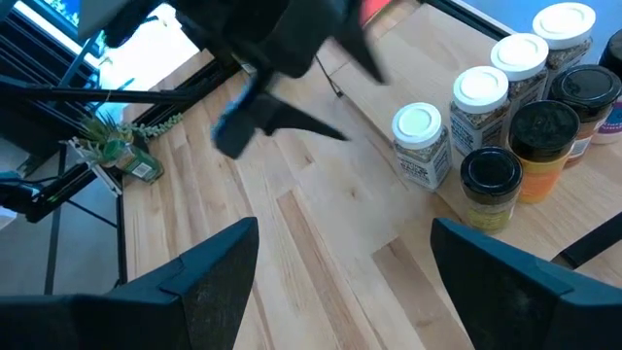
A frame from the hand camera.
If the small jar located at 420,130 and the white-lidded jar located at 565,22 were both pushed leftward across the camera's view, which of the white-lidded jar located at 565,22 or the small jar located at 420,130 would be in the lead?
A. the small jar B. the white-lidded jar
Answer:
A. the small jar
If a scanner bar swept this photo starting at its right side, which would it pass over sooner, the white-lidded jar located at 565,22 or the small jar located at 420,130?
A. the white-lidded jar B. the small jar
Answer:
A. the white-lidded jar
